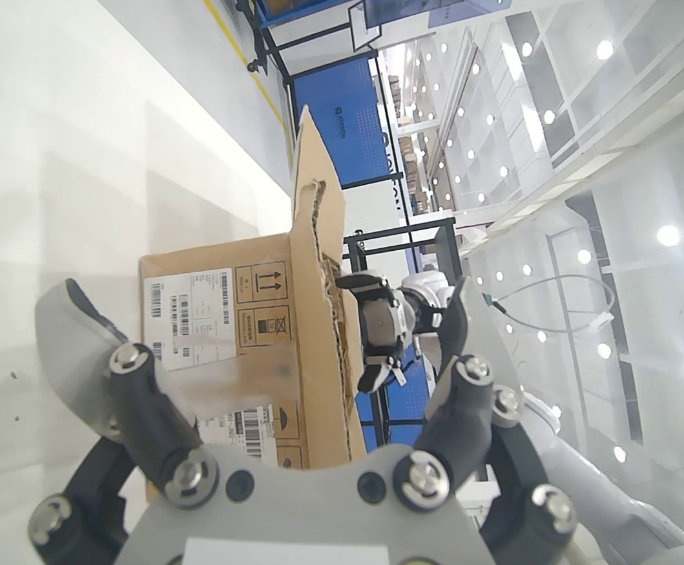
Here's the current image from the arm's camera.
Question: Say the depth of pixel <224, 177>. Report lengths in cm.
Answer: 48.9 cm

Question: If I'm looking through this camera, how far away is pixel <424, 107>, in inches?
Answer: 199.7 in

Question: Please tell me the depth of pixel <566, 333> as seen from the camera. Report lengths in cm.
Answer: 492.8 cm

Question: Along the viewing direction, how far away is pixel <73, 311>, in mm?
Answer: 72 mm

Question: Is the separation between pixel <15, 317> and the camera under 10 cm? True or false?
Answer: false

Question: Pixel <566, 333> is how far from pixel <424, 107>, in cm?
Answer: 416.4 cm

